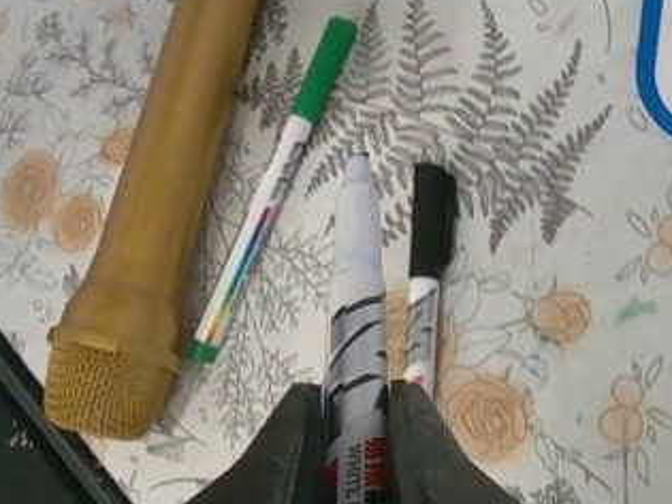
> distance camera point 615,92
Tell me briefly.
About 301 millimetres from the camera.
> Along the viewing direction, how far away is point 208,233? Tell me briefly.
373 millimetres or so.
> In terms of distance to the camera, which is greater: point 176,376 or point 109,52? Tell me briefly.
Point 109,52 is the more distant one.
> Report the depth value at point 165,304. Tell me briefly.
Somewhere near 340 millimetres.
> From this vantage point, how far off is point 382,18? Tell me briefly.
The depth is 360 millimetres.
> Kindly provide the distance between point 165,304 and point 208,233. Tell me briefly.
Roughly 44 millimetres in a straight line.
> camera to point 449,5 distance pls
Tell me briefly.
Estimated at 346 millimetres.
